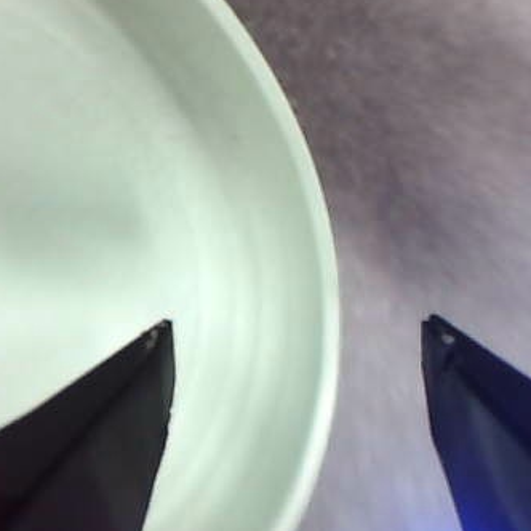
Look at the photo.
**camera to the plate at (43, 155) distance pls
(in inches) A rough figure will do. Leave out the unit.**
6

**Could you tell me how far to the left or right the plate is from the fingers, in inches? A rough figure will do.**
2 left

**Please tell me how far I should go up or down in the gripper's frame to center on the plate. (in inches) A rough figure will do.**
1 up

